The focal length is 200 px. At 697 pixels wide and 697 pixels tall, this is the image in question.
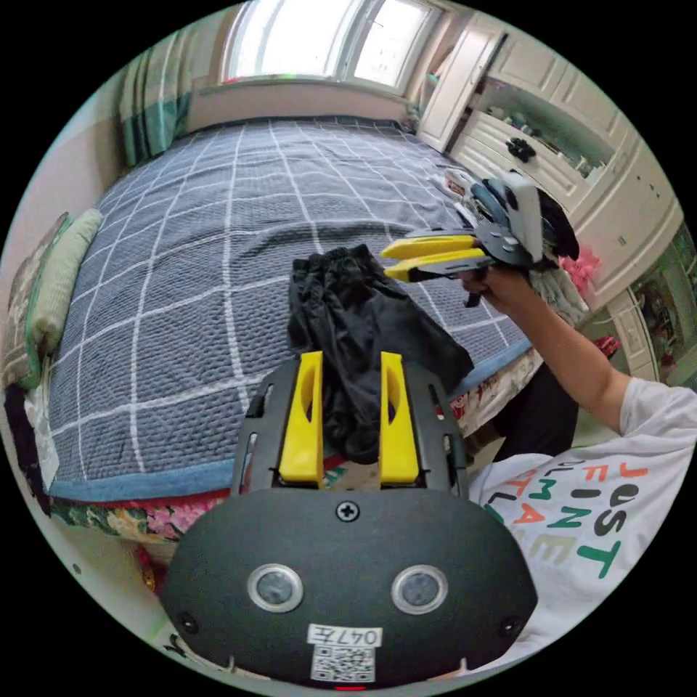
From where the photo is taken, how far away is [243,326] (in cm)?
26.9

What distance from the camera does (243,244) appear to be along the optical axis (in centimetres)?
32.7

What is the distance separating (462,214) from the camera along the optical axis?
1.928 ft

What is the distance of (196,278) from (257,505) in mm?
379

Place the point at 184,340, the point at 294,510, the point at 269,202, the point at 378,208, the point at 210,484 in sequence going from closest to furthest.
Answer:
the point at 294,510 < the point at 210,484 < the point at 184,340 < the point at 269,202 < the point at 378,208

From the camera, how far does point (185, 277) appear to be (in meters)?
0.273

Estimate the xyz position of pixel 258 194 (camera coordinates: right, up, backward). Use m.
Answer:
(-0.244, 0.410, -0.397)

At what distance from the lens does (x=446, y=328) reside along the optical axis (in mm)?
369

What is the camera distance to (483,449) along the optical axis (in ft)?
2.078

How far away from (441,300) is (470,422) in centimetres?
24.9

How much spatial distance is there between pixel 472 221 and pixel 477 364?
543 millimetres

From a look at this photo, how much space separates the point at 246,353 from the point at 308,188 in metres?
0.509

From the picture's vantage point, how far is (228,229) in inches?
12.98

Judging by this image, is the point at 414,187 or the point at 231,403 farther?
the point at 414,187

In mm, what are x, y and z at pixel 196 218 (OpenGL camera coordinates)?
(-362, 312, -324)

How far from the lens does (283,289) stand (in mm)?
308

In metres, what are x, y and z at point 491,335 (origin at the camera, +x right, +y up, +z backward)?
(0.319, 0.041, -0.403)

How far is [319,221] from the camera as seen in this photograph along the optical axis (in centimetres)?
38.6

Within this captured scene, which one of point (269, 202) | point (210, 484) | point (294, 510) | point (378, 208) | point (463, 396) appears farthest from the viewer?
point (378, 208)

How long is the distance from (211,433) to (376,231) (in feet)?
1.659

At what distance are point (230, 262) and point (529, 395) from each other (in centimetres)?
75.5

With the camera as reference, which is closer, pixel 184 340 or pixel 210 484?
pixel 210 484

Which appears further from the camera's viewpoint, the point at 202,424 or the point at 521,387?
the point at 521,387
